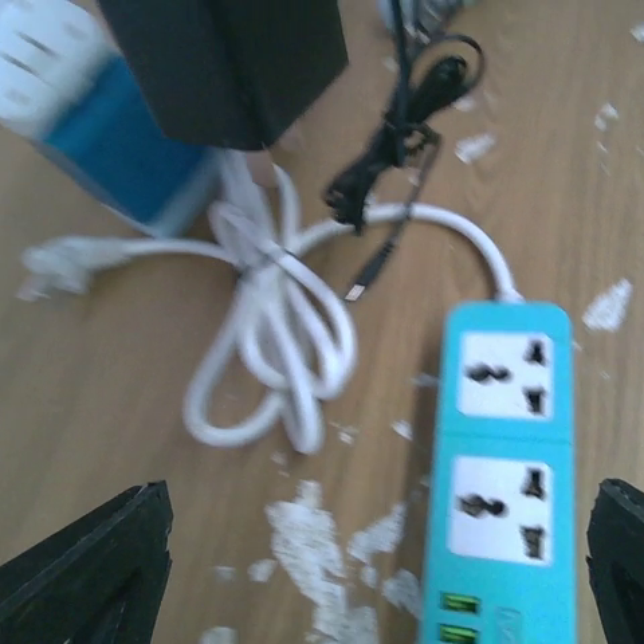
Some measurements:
**To pan the camera from the black adapter toward the teal power strip, which way should it not turn, left or right?**
left

**Which horizontal direction in the camera image points from the plug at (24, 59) toward the black adapter: right or left?**
right

**Because of the plug, which side of the frame is the risky lane, right or left?**
left

**For the teal power strip to be kept by the crop, which half of the frame should be trimmed off, left or right?**
left

**If the true camera distance of the plug were mistakenly recorded as the distance of the black adapter, would the recorded value for the black adapter be too low or too high?**
too high

**A shout from the camera bounces off each object. Which of the teal power strip or the black adapter sends its echo back slower?**
the teal power strip

